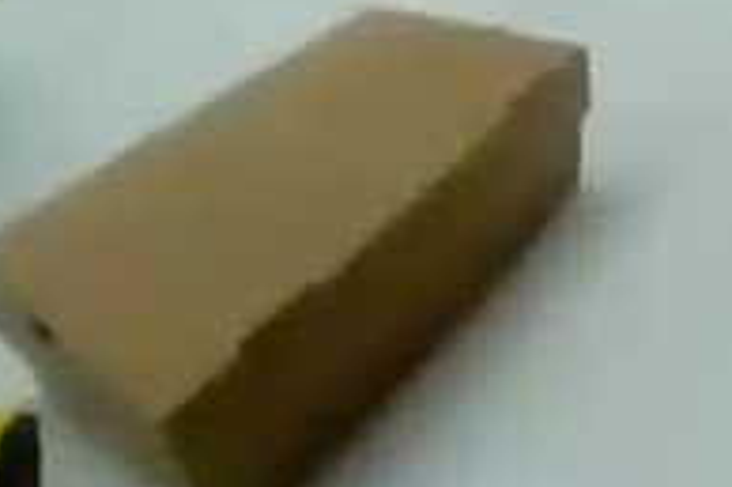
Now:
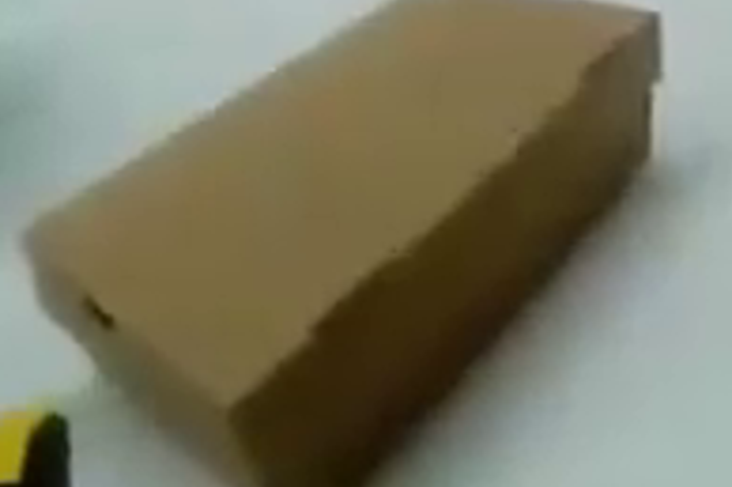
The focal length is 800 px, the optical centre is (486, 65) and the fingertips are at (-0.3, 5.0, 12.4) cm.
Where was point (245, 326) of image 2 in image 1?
[178, 342]
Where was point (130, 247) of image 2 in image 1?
[71, 265]
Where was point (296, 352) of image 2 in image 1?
[224, 369]
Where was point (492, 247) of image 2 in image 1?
[421, 269]
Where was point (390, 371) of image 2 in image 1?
[320, 388]
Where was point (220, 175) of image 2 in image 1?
[159, 196]
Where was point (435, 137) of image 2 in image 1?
[365, 165]
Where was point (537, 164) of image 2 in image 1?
[464, 191]
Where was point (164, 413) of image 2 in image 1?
[99, 427]
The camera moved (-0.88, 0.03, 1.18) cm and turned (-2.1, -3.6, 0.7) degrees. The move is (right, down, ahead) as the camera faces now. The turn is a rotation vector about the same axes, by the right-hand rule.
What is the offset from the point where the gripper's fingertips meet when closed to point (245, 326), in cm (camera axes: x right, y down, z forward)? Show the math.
Match in image 1: (178, 342)
Lens distortion: too large to triangulate
Depth ≈ 24.6 cm
Right of the camera ≈ -8.0 cm
Down from the camera ≈ 8.6 cm
From the fingertips = (right, down, depth) - fingertips = (-8.0, 8.6, 24.6) - (-0.3, 5.0, 12.4) = (-7.7, 3.6, 12.2) cm
Is that point where the fingertips would close? no
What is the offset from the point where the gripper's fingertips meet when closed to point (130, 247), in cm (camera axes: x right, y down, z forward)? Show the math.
Match in image 1: (71, 265)
Lens distortion: too large to triangulate
Depth ≈ 28.6 cm
Right of the camera ≈ -14.0 cm
Down from the camera ≈ 7.1 cm
From the fingertips = (right, down, depth) - fingertips = (-14.0, 7.1, 28.6) - (-0.3, 5.0, 12.4) = (-13.7, 2.1, 16.2) cm
Is that point where the fingertips would close? no
